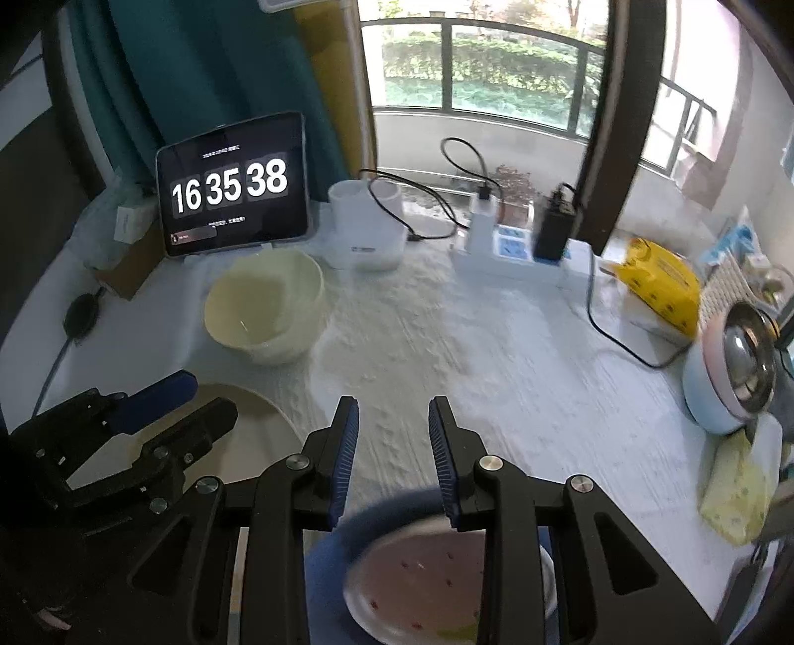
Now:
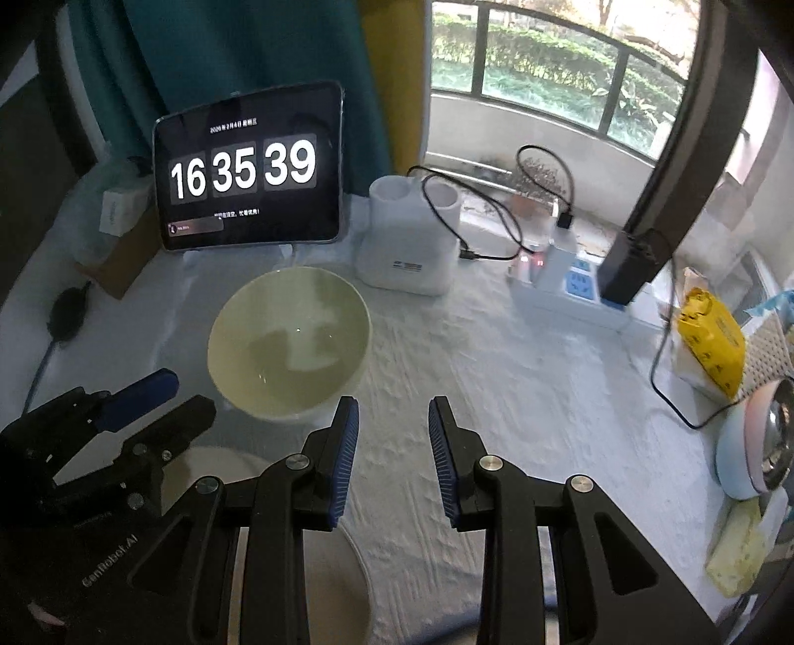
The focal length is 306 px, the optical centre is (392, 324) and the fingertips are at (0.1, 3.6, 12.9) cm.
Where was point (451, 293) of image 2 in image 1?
[400, 267]
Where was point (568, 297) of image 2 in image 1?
[502, 259]
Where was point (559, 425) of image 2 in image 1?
[498, 363]
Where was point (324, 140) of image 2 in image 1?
[292, 157]
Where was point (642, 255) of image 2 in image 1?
[560, 211]
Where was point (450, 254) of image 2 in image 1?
[399, 238]
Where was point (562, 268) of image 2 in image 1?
[486, 232]
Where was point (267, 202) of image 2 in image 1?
[250, 211]
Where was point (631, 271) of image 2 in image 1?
[552, 227]
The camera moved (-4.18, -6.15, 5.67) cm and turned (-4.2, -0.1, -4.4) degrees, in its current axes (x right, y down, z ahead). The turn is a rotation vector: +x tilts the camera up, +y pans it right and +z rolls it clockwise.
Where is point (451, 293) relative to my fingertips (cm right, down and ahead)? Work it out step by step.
Match in image 1: (400, 267)
Lens distortion: small
Corrected for the turn = (400, 267) rotated by (4.2, 0.1, 4.4) degrees = (406, 244)
Shift in y = 244 - 293 = -49 px
Pixels from centre = 244 - 324 = -80 px
Depth = (focal length × move down - pixels from centre × move ahead) / shift = (306 × (-6.15) - (-80) × 5.67) / (-49) = (-1881.9 - (-453.6)) / (-49) = -1428.3 / (-49) = 29.1 cm
Right of the camera = (x - centre x) × depth / focal length = (451 - 392) × 29.1 / 306 = 5.6 cm
Down from the camera = (y - centre y) × depth / focal length = (293 - 324) × 29.1 / 306 = -2.9 cm
Offset = (right, down, depth) - fingertips = (5.6, -2.9, 29.1) - (0.1, 3.6, 12.9) = (5.5, -6.5, 16.2) cm
Between the fingers? no
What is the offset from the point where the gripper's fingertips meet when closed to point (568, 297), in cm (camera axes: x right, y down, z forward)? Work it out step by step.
Match in image 1: (502, 259)
Lens distortion: too large to triangulate
Depth by eye ≈ 26.1 cm
Right of the camera ≈ 17.1 cm
Down from the camera ≈ -2.6 cm
Offset = (right, down, depth) - fingertips = (17.1, -2.6, 26.1) - (0.1, 3.6, 12.9) = (17.0, -6.2, 13.2) cm
Between the fingers? no
